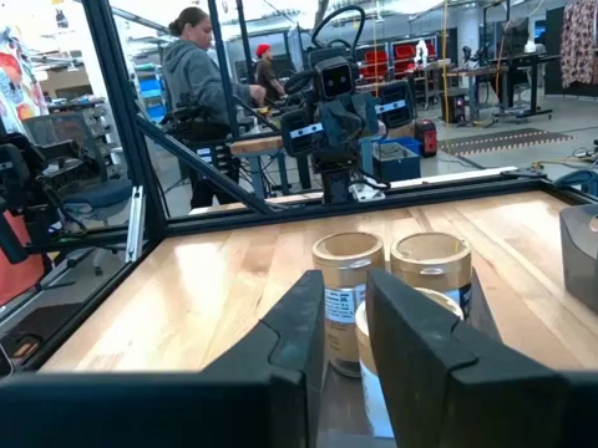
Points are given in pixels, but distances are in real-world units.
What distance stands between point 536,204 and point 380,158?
1874mm

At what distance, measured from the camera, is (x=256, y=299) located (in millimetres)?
501

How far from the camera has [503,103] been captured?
496.6 cm

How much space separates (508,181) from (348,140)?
377 millimetres

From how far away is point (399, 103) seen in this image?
577 millimetres

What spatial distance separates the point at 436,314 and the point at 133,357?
0.41m

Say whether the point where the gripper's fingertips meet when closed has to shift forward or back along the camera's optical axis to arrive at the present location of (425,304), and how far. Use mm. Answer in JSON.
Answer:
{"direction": "back", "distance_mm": 28}

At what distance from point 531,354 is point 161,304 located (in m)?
0.42

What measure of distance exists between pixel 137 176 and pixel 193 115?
152.5cm

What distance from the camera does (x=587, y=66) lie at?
4.84 m

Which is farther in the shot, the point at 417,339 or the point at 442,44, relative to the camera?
the point at 442,44

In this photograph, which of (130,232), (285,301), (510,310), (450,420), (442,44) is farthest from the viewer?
(442,44)

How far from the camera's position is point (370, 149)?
2.66 m

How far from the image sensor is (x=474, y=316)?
0.40 meters

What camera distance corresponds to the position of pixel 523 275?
462 mm

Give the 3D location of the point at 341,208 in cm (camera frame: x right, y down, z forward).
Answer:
(8.0, -2.9, 75.6)

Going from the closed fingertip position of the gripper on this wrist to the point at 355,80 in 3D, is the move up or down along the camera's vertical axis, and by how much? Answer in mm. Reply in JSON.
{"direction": "up", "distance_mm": 224}

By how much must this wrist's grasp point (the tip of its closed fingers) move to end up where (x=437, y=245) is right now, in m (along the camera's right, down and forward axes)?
(0.097, -0.001, 0.203)

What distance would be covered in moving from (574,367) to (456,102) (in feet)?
17.04

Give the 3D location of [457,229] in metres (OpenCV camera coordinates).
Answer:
(0.242, 0.008, 0.612)

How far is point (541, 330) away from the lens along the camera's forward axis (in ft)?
1.21

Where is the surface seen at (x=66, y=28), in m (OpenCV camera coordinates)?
(-2.267, -1.915, 3.890)

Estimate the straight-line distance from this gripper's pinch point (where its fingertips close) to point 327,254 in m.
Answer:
0.22

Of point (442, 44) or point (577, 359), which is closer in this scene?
point (577, 359)

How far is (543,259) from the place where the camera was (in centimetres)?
48.9

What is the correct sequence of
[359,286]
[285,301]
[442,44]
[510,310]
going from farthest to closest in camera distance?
[442,44] > [510,310] > [359,286] > [285,301]

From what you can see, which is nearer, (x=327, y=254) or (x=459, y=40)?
(x=327, y=254)
